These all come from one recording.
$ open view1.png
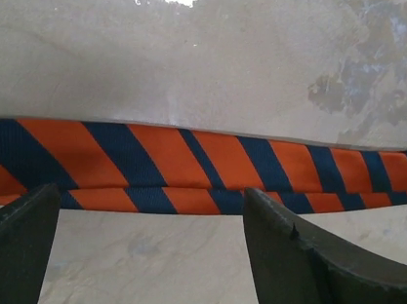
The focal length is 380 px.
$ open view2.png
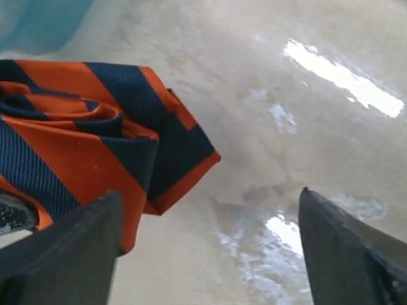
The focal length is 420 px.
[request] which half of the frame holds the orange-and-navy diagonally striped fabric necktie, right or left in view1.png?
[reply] left
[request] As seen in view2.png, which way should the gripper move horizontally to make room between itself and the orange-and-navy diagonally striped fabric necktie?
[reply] right
